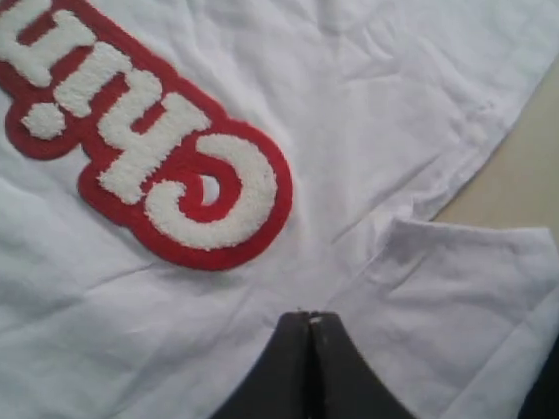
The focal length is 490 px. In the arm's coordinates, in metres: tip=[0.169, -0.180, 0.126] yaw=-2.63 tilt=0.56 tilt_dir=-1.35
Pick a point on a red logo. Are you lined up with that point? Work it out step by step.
Red logo: at (160, 161)
Spot straight below the gripper: (261, 326)
Gap right in the image ≈ -0.055 m
Gap up in the image ≈ 0.086 m
Image right, in the arm's axes = (cos(yaw), sin(yaw)) = (cos(-2.63), sin(-2.63)) = (-0.872, -0.490)
Image up, in the arm's axes = (-sin(yaw), cos(yaw)) = (0.490, -0.872)
Move = gap right × image right + gap up × image up = -0.055 × (-0.872, -0.490) + 0.086 × (0.490, -0.872) = (0.090, -0.048) m
Goal = tip + move = (0.169, -0.180) + (0.090, -0.048) = (0.259, -0.228) m
Distance to move = √(0.090² + (-0.048)²) = 0.102 m
Lined up (within 0.02 m)? 0.102 ≥ 0.02, so no
